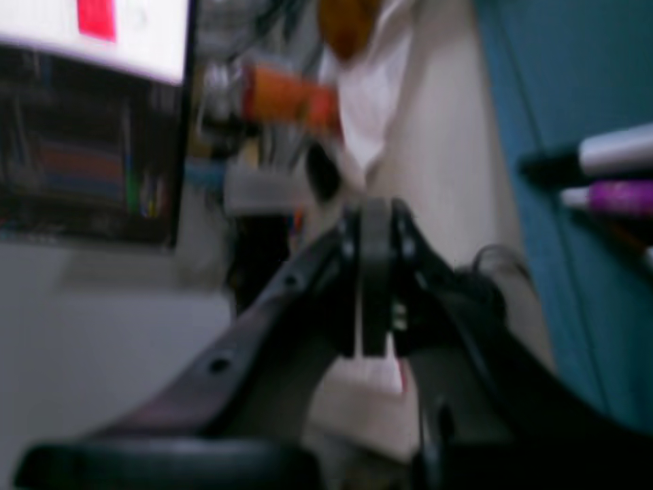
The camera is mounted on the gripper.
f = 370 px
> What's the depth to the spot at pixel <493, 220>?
26.2 centimeters.
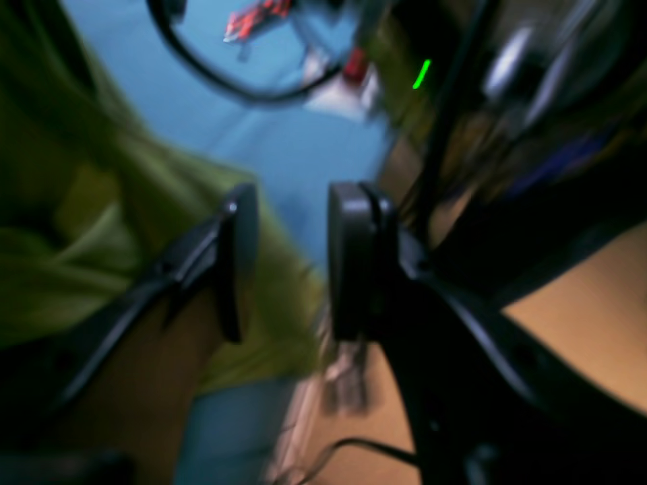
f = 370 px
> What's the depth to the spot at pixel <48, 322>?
21.2 centimeters.
